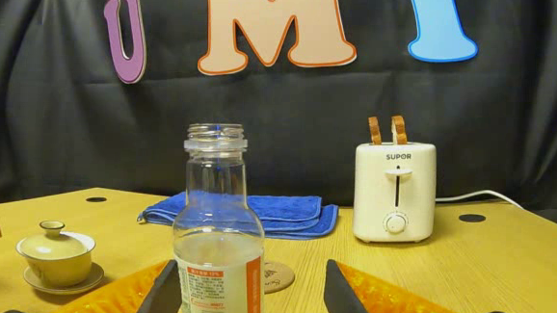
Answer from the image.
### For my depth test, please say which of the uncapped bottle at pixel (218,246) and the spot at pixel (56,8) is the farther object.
The more distant is the spot at pixel (56,8).

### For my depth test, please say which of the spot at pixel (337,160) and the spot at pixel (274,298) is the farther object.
The more distant is the spot at pixel (337,160).

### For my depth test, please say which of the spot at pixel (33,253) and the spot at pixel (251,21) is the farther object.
The more distant is the spot at pixel (251,21).

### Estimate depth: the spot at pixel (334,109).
The depth is 25.3in.

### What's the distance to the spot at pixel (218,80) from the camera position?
The camera is 27.6in from the spot at pixel (218,80).

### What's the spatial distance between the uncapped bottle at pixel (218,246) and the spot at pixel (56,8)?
About 49.2in apart.

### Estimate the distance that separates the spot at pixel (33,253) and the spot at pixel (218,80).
Estimated: 23.0in.

